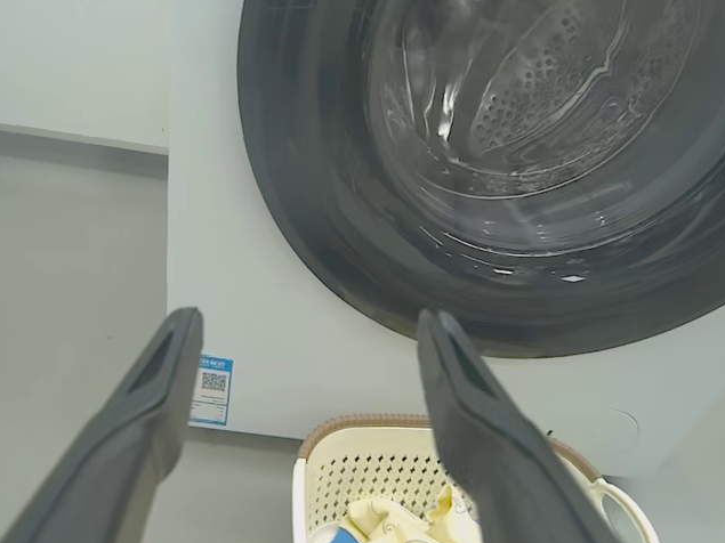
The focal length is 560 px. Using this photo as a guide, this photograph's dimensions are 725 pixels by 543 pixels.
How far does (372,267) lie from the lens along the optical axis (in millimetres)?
473

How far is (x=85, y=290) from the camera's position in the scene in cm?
81.6

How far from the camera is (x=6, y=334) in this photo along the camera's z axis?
28.17 inches

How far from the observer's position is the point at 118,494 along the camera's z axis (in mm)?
68

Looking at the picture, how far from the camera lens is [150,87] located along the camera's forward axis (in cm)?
105.8

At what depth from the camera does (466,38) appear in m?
0.435

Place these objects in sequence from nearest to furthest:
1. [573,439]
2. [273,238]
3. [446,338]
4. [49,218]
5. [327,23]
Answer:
1. [446,338]
2. [327,23]
3. [273,238]
4. [573,439]
5. [49,218]

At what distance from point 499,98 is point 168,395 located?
0.444 m

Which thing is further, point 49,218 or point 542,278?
point 49,218

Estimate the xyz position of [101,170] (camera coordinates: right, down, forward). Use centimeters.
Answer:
(-56.2, -21.5, 113.8)

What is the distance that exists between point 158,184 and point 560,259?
888mm

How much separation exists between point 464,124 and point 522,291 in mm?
150

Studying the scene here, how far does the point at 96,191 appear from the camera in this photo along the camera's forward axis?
1.062 m

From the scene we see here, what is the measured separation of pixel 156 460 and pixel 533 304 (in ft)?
1.490

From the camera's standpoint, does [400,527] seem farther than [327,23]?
Yes

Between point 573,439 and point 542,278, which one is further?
point 573,439

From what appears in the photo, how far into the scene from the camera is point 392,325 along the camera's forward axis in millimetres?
508

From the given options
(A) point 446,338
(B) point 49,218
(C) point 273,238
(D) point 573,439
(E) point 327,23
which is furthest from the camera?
(B) point 49,218

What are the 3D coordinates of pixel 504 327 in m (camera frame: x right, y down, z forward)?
(0.122, 0.050, 0.510)

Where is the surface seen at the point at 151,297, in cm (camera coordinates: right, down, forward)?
(-32.6, 4.1, 83.6)

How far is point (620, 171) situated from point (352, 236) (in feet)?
0.798

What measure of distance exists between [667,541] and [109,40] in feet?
3.803

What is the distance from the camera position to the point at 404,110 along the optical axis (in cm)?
45.6
